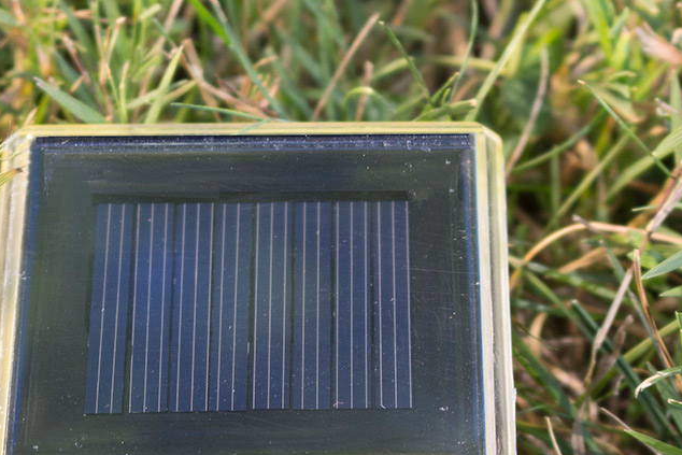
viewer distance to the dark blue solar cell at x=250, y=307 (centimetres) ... 28.1
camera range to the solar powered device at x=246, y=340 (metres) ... 0.278
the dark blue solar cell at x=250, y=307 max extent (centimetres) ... 6.1
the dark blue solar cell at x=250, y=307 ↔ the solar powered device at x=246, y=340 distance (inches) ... 0.3
